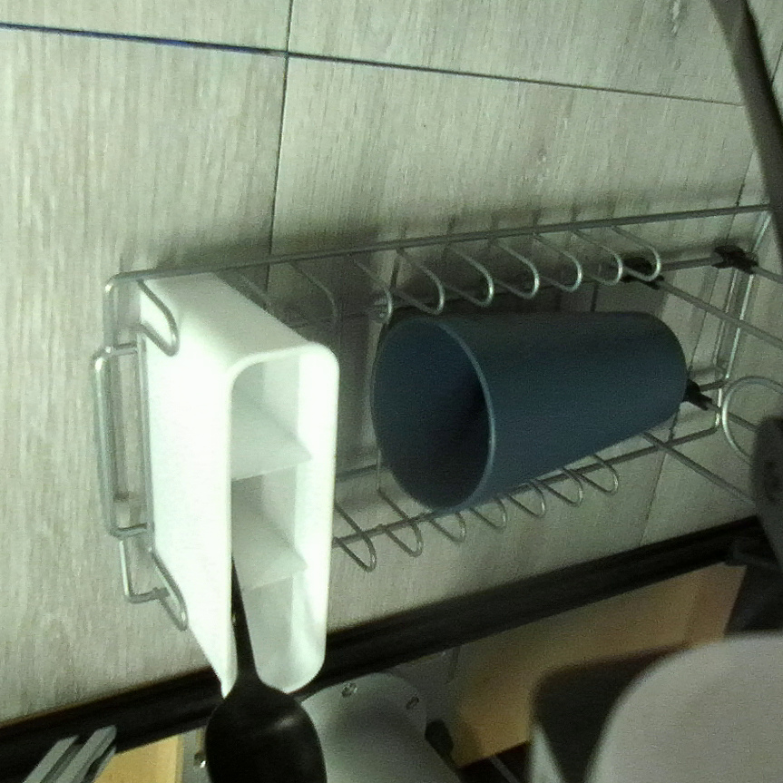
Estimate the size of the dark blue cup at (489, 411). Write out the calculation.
Real span ≈ 15.6 cm
Opposite edges: (373, 415), (678, 406)
Span in pixels = √((678 − 373)² + (415 − 406)²) = 305 px
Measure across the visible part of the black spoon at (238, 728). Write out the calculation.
Real span ≈ 3.5 cm
Opposite edges: (204, 746), (295, 699)
Span in pixels = √((295 − 204)² + (746 − 699)²) = 102 px
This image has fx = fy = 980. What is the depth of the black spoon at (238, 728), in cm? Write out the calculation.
Depth = focal length × real span ÷ span in pixels = 980 × 3.5 ÷ 102 = 33.6 cm
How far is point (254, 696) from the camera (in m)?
0.36
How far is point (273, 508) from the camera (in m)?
0.39
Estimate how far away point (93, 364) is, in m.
0.40
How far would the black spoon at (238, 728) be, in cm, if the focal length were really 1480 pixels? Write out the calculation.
Depth = focal length × real span ÷ span in pixels = 1480 × 3.5 ÷ 102 = 50.8 cm
